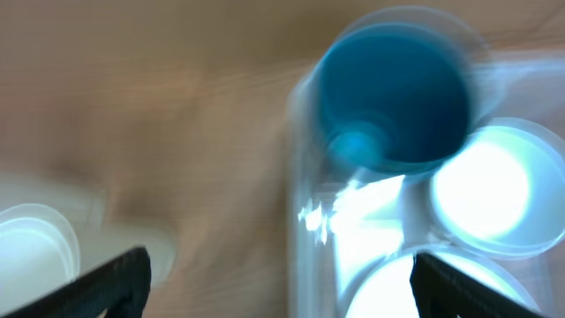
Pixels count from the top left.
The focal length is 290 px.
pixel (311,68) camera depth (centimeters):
39.2
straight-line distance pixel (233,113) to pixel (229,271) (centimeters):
20.3
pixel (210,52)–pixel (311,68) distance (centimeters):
14.3
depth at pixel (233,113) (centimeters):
39.1
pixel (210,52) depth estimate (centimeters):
40.2
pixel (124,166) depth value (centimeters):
39.2
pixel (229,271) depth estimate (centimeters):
34.5
